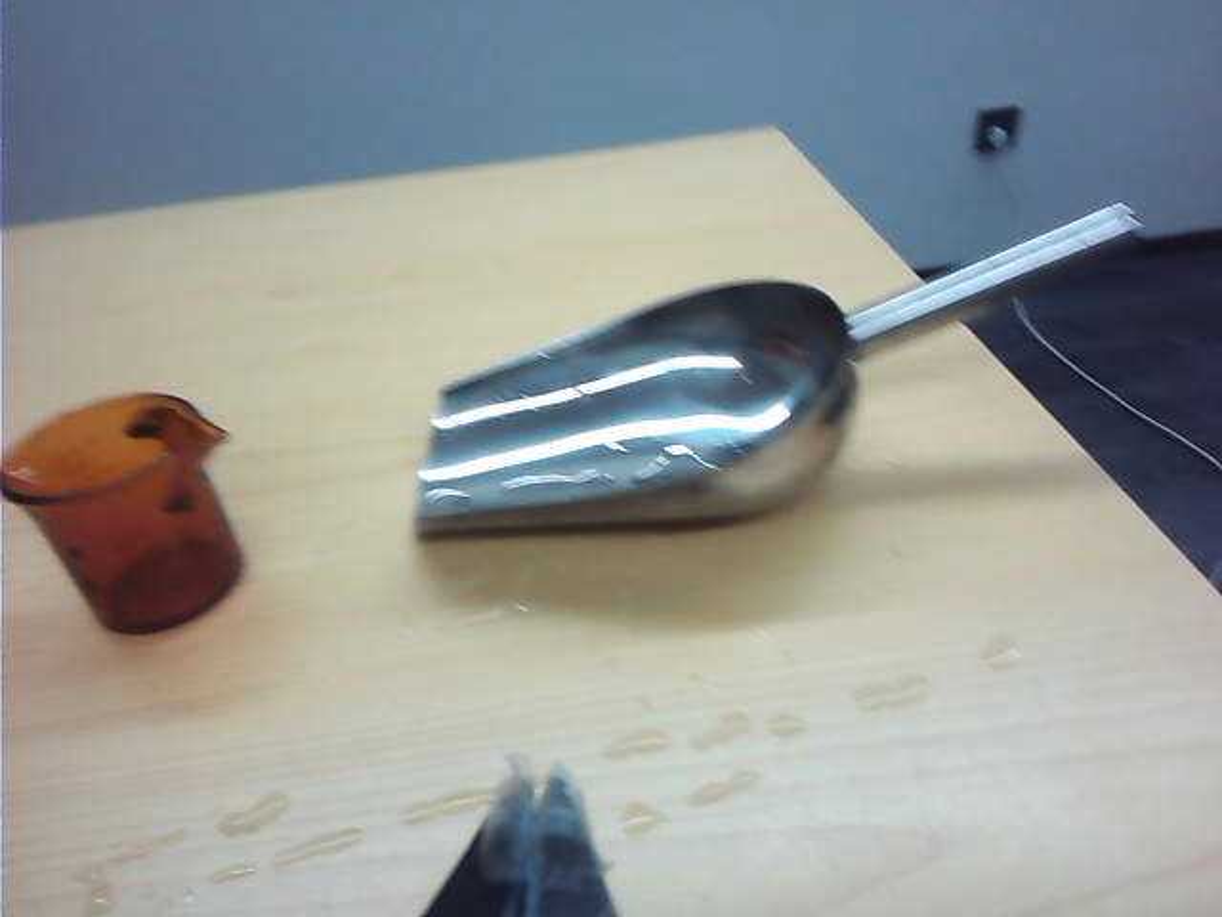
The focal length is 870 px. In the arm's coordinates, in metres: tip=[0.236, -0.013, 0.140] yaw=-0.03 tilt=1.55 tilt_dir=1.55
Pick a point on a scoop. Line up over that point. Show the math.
Scoop: at (652, 421)
Spot straight below the gripper: below the picture
Error right in the picture ≈ 0.005 m
Error up in the picture ≈ 0.229 m
Picture right, in the arm's axes = (cos(yaw), sin(yaw)) = (cos(-0.03), sin(-0.03)) = (1.000, -0.030)
Picture up, in the arm's axes = (-sin(yaw), cos(yaw)) = (0.030, 1.000)
Move = error right × picture right + error up × picture up = 0.005 × (1.000, -0.030) + 0.229 × (0.030, 1.000) = (0.012, 0.229) m
Target = tip + move = (0.236, -0.013) + (0.012, 0.229) = (0.248, 0.216) m
Distance to move = √(0.012² + 0.229²) = 0.229 m
Lined up already (within 0.02 m)? 0.229 ≥ 0.02, so no
